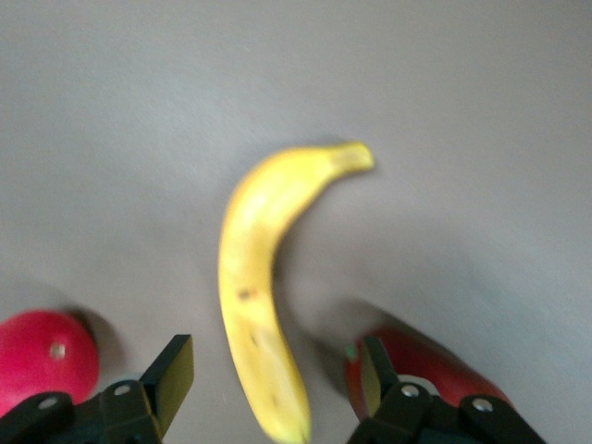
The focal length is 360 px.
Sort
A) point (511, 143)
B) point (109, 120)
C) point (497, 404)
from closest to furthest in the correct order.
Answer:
1. point (497, 404)
2. point (511, 143)
3. point (109, 120)

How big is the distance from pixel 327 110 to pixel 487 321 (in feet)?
0.56

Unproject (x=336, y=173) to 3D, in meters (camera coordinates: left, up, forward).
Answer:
(-0.022, 0.031, 0.214)

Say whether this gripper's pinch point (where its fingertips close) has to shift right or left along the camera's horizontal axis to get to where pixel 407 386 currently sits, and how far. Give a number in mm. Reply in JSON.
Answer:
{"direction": "right", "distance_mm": 44}

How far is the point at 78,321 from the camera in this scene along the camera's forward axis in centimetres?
25.3

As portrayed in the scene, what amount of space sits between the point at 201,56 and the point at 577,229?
0.27 metres

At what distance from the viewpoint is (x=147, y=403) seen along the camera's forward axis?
0.337 ft

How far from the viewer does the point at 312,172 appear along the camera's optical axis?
208mm

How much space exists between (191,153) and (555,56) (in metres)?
0.24

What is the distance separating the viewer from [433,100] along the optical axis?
8.90 inches

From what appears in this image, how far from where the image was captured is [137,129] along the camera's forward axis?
0.24 metres

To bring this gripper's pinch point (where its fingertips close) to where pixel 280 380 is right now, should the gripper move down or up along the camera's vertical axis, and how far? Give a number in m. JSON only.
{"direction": "down", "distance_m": 0.028}

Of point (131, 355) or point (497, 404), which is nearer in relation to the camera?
point (497, 404)

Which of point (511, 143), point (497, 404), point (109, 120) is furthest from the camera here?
point (109, 120)

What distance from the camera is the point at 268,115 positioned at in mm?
237

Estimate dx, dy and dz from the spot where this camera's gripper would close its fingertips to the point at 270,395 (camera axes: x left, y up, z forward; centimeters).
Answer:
(0.6, -3.7, 4.5)

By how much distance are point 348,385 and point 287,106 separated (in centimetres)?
17.7

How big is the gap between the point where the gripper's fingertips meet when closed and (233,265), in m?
0.07

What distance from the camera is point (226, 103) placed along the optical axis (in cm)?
23.8

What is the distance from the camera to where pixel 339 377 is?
9.45 inches

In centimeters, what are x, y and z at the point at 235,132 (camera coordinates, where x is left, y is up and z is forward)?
(4.2, 6.2, 23.9)

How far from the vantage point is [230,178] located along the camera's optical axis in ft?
0.79

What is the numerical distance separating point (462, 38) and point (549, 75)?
0.06 metres

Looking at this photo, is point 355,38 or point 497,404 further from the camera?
point 355,38

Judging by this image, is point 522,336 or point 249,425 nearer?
point 522,336

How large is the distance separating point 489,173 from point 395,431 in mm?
189

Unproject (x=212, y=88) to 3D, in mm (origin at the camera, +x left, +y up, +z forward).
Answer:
(58, 92, 238)
